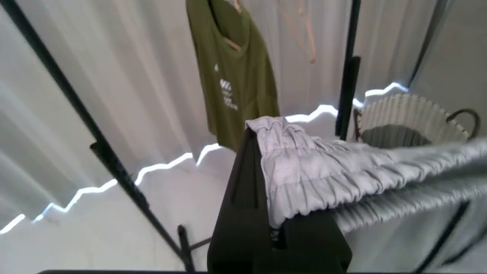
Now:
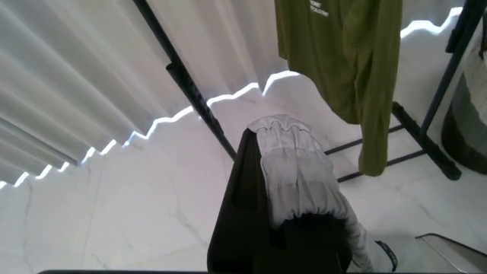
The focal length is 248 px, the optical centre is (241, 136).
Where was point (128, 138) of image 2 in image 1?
[42, 211]
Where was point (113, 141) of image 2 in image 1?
[21, 216]
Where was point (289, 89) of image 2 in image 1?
[220, 160]
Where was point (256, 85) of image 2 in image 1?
[191, 155]
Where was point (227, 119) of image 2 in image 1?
[159, 189]
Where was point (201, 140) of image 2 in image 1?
[130, 212]
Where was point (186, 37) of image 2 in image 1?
[121, 110]
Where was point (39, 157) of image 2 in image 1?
out of view
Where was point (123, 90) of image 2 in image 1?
[44, 158]
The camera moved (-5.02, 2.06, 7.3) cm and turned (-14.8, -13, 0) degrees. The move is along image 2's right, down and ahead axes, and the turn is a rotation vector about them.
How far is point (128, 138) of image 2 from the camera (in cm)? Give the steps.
Match in image 1: (42, 211)
Lens distortion: small
Without the rotation = (42, 211) rotated by (14.8, 13, 0) degrees = (127, 139)
Parallax in x = 127 - 128 = -1 px, too small to triangulate
Estimated depth ≈ 158.0 cm
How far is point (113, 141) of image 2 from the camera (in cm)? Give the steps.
Match in image 1: (21, 216)
Lens distortion: small
Without the rotation = (21, 216) rotated by (14.8, 13, 0) degrees = (112, 143)
Parallax in y = 143 - 141 = 2 px, too small to triangulate
Estimated depth ≈ 158.9 cm
